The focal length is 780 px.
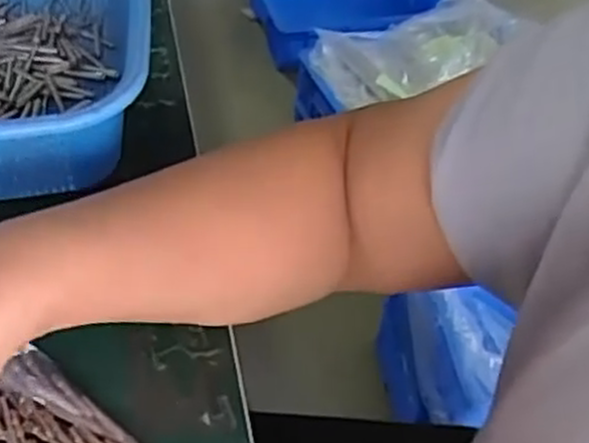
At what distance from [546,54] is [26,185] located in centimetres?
26.4

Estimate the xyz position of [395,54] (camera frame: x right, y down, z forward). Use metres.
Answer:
(0.181, -0.308, 1.458)

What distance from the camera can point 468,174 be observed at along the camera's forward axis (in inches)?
12.10

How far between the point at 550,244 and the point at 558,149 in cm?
4.2

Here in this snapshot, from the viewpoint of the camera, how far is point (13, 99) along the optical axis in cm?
46.0

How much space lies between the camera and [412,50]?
146.6 cm

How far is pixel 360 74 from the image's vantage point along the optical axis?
1.42 metres

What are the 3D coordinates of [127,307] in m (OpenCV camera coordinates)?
(-0.071, 0.036, 0.325)

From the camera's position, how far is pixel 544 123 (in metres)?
0.29

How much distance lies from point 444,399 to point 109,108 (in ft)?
2.15

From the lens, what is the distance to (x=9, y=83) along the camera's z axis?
46.9 cm

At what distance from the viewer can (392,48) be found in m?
1.47

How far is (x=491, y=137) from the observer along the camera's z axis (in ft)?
1.00

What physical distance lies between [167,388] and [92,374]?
0.116 feet

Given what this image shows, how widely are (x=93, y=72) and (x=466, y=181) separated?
27.8 cm

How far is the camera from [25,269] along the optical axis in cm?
27.5

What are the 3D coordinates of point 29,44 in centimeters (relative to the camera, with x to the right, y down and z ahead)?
(-17.8, -11.9, 50.0)
